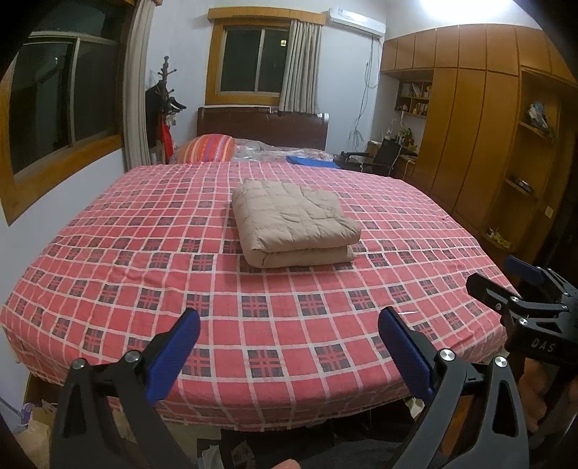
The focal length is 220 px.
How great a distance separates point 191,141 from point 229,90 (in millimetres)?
1623

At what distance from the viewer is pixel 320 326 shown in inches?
12.68

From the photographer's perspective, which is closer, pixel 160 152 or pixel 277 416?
pixel 277 416

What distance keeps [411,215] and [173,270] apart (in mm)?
788

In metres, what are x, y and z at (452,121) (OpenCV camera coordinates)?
(1.615, -1.234, 1.480)

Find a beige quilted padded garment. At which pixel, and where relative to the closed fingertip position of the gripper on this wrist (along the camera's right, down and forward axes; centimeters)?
[294,222], offset (1.1, -7.7, 27.4)

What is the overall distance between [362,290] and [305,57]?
3349 millimetres

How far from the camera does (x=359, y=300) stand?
37.5 centimetres

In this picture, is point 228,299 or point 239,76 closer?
point 228,299

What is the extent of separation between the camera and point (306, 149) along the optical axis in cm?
299.7

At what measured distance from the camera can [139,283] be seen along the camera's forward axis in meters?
0.326

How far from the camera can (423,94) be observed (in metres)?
2.199

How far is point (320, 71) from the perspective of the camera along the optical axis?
8.178 ft

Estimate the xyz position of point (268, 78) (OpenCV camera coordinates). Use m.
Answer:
(-0.309, -2.498, 2.596)

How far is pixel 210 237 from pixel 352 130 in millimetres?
3409

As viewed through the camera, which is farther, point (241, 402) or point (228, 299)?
point (228, 299)

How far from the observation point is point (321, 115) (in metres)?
2.867

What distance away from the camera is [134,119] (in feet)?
5.223
